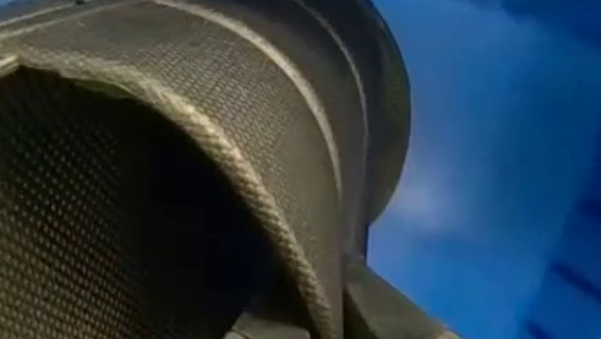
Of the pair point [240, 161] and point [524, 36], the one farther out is point [524, 36].
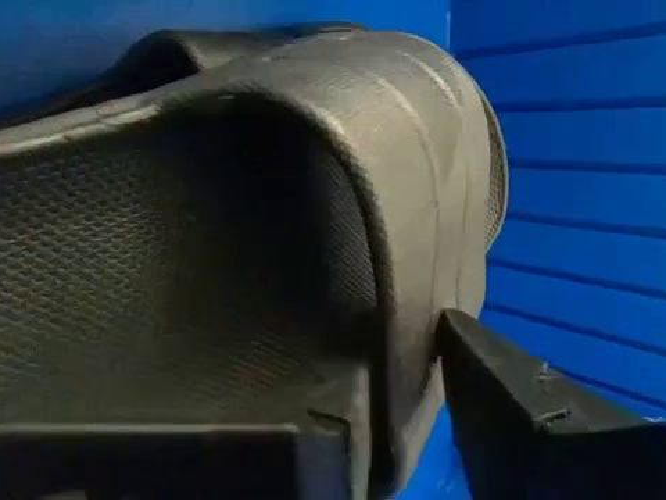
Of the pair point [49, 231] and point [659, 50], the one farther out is point [659, 50].
